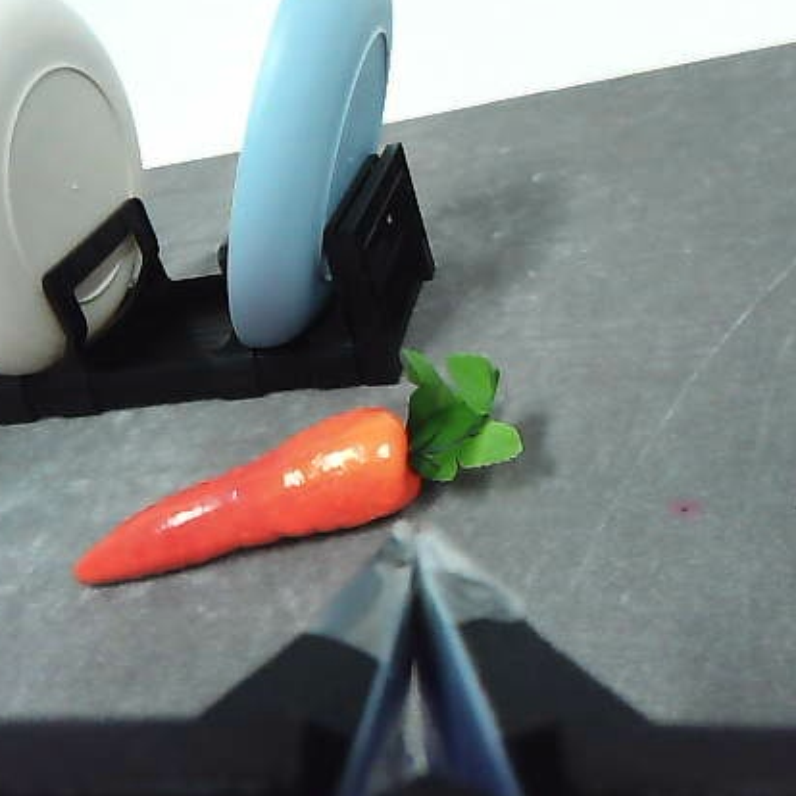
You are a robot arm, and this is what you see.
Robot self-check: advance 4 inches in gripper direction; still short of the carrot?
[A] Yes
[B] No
A
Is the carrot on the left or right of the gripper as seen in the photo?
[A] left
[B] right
A
